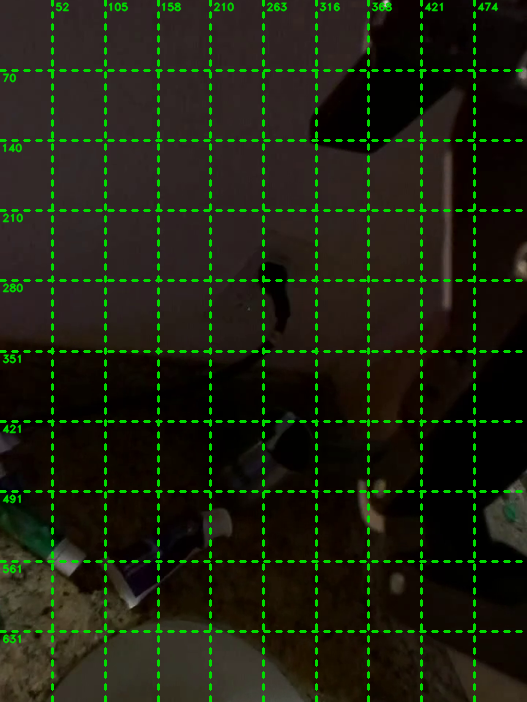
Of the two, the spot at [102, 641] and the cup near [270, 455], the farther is the cup near [270, 455].
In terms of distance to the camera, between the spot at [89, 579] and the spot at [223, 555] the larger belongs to the spot at [223, 555].
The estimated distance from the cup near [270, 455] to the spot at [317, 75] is 35 cm.
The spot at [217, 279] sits 53 cm from the camera.
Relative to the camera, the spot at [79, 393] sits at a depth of 57 cm.
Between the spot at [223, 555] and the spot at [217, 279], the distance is 29 cm.
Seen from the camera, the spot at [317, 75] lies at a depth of 39 cm.
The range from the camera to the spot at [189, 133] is 40 cm.
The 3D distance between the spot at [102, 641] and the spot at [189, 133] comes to 42 cm.
